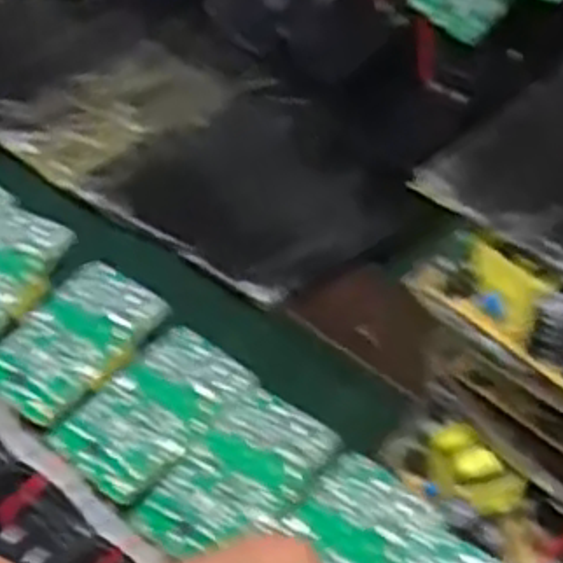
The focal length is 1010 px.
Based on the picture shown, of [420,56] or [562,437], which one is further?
[420,56]

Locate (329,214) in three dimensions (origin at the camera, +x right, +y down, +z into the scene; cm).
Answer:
(2.3, -3.2, 49.5)

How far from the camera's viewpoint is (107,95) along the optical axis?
1.857 ft

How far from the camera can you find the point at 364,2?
0.537 meters

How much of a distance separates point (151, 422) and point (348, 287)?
0.161m

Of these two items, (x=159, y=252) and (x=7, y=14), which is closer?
(x=159, y=252)

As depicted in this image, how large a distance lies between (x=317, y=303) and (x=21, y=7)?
298 mm

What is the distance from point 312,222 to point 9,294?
0.560ft

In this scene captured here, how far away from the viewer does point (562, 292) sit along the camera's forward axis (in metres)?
0.293

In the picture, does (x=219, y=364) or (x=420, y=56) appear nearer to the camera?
(x=219, y=364)

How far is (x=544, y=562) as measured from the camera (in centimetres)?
35.1

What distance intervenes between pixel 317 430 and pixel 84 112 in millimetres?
283

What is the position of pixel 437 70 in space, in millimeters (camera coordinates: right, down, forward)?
(76, -101, 510)

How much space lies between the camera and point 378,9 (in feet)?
1.742

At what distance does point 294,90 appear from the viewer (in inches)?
21.47

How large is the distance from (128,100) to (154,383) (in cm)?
26.5

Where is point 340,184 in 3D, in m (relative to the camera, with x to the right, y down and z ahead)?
(0.028, -0.046, 0.503)

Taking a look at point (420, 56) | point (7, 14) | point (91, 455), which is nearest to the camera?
point (91, 455)

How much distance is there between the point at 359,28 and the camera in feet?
1.765

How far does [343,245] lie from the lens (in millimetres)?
476

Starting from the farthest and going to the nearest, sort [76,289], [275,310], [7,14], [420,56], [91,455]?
[7,14], [420,56], [275,310], [76,289], [91,455]

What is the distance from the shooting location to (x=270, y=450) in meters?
0.318

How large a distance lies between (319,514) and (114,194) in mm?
248
